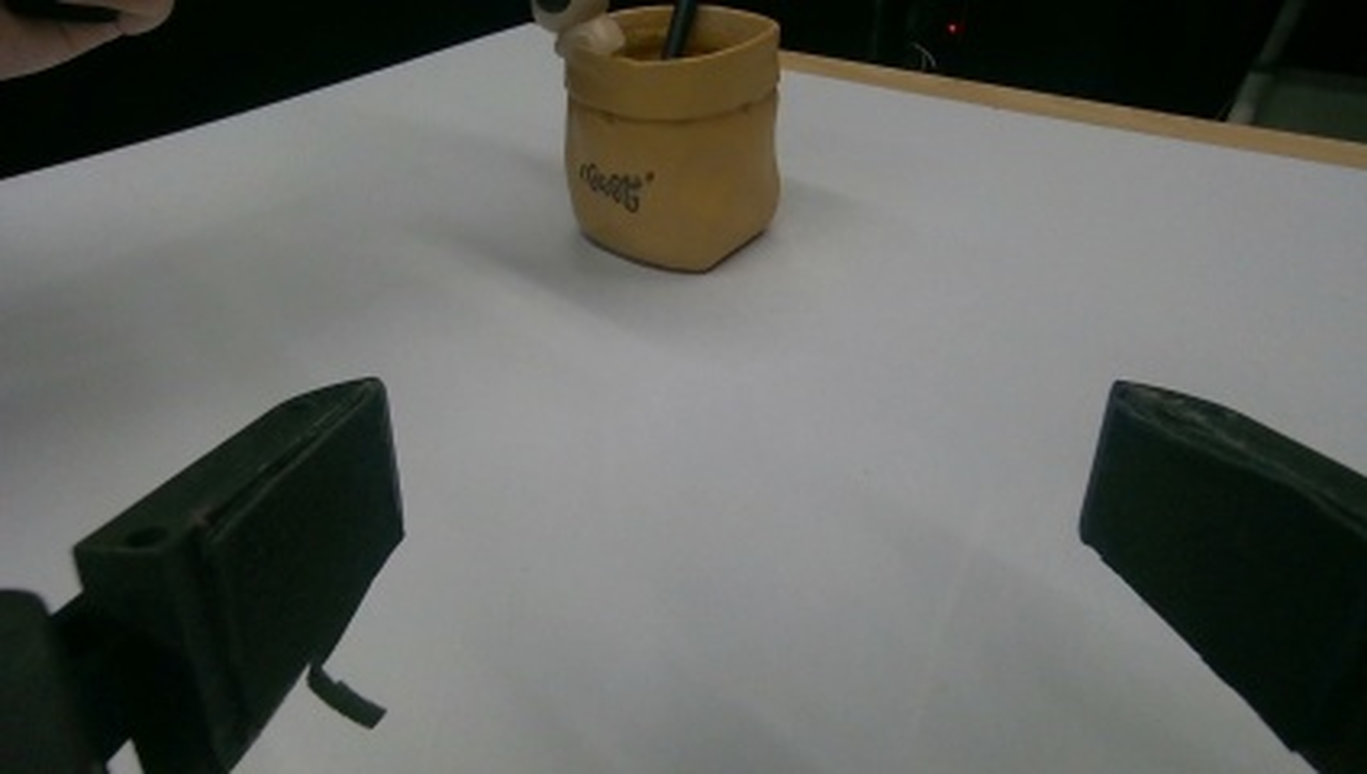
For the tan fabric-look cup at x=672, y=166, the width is 7.4 centimeters.
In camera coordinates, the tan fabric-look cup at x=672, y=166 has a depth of 23.7 centimeters.
